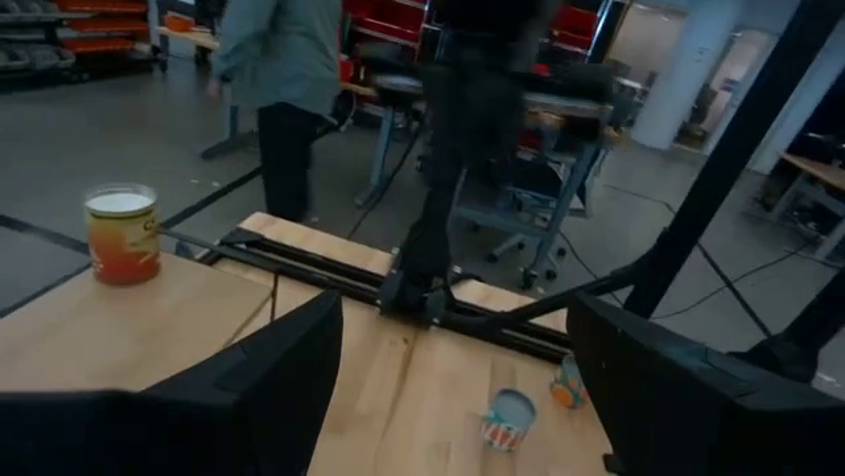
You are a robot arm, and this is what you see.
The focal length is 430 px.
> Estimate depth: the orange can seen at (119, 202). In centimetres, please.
The camera is 45 cm from the orange can seen at (119, 202).
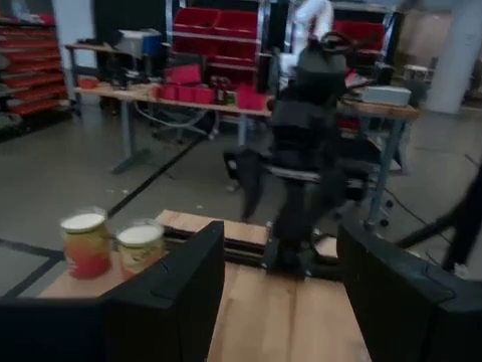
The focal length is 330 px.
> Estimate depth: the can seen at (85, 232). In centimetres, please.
The camera is 49 cm from the can seen at (85, 232).
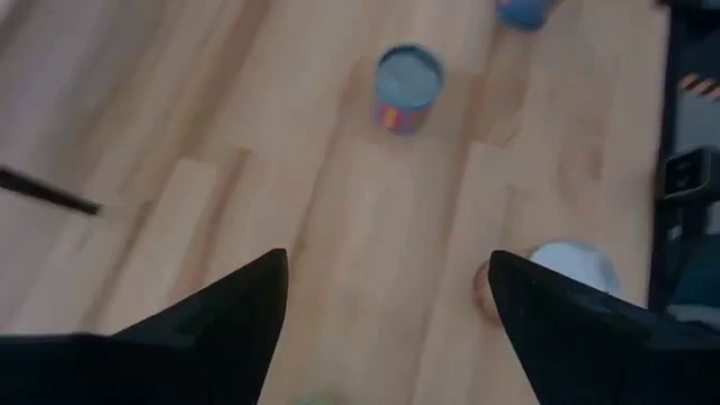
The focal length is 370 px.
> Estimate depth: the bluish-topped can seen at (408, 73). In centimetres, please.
The camera is 33 cm from the bluish-topped can seen at (408, 73).
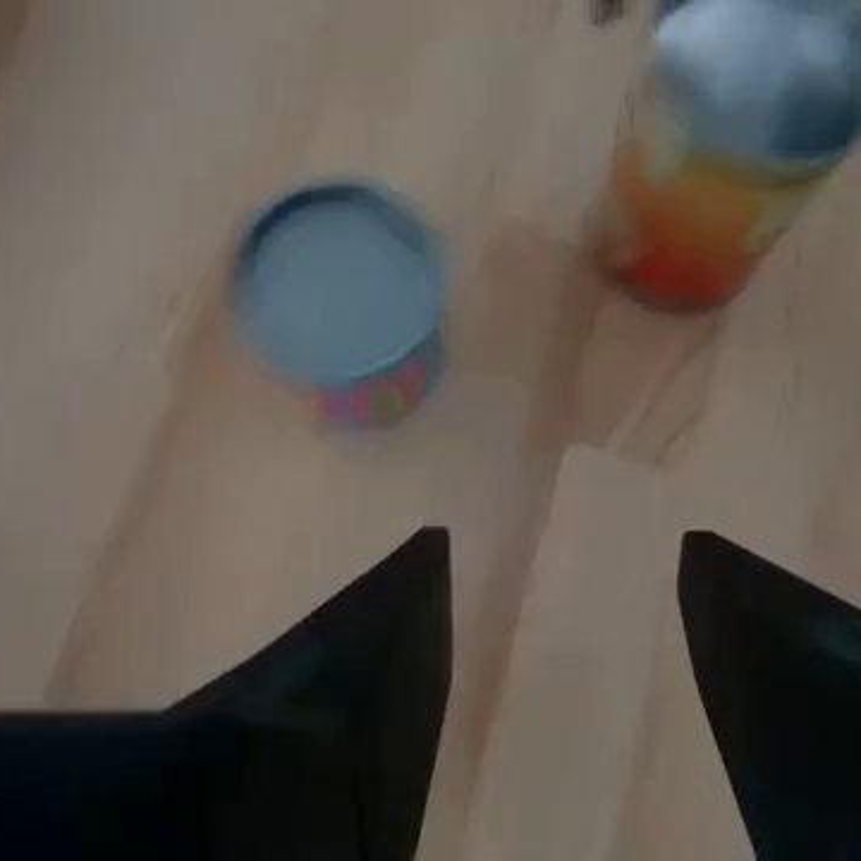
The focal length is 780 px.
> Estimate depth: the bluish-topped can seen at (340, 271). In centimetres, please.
The camera is 24 cm from the bluish-topped can seen at (340, 271).
